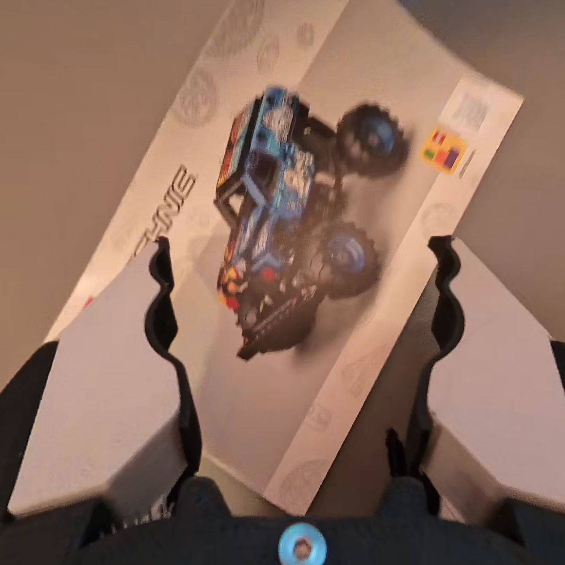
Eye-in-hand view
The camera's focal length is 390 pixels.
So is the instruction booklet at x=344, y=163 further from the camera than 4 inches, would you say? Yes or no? Yes.
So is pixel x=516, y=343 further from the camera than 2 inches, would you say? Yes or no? Yes.
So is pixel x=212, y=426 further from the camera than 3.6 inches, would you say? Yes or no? Yes.
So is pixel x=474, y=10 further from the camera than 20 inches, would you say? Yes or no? No.
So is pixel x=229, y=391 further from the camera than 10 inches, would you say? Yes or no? No.
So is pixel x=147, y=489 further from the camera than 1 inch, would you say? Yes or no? Yes.
